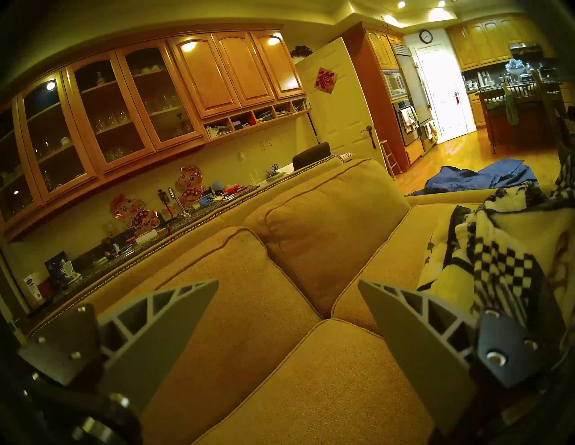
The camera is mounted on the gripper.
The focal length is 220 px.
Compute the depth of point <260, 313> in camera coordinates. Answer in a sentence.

The estimated depth of point <260, 313> from the camera is 44.7 cm.

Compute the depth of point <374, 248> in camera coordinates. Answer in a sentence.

The estimated depth of point <374, 248> from the camera is 63.5 cm.

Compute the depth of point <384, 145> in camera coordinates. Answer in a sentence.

The estimated depth of point <384, 145> from the camera is 319.7 cm.

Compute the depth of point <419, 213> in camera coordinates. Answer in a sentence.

The estimated depth of point <419, 213> from the camera is 72.9 cm.

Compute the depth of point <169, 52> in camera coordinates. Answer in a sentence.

The estimated depth of point <169, 52> from the camera is 153.4 cm.

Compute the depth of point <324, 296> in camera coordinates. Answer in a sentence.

The estimated depth of point <324, 296> from the camera is 57.3 cm.

